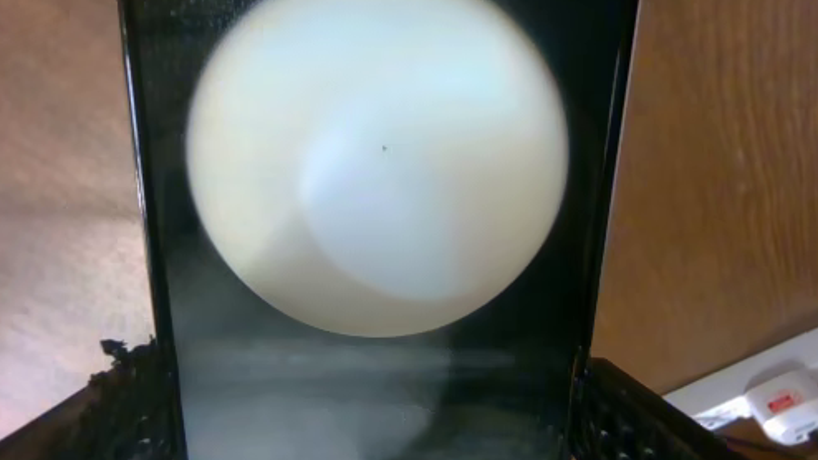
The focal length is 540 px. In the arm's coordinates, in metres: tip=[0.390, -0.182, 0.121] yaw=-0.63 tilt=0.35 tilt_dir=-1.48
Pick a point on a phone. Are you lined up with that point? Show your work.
Phone: pixel (428, 407)
Where the gripper would land: (378, 384)
Offset right in the image ≈ 0.007 m
Offset up in the image ≈ 0.001 m
Image right, in the arm's axes = (cos(yaw), sin(yaw)) = (cos(-0.63), sin(-0.63)) = (0.808, -0.589)
Image up, in the arm's axes = (-sin(yaw), cos(yaw)) = (0.589, 0.808)
Move = offset right * image right + offset up * image up = 0.007 * (0.808, -0.589) + 0.001 * (0.589, 0.808) = (0.006, -0.003) m
Goal = tip + move = (0.390, -0.182) + (0.006, -0.003) = (0.396, -0.185) m
Length of the move = sqrt(0.006^2 + (-0.003)^2) = 0.007 m
Lined up (within 0.02 m)? 0.007 < 0.02, so yes
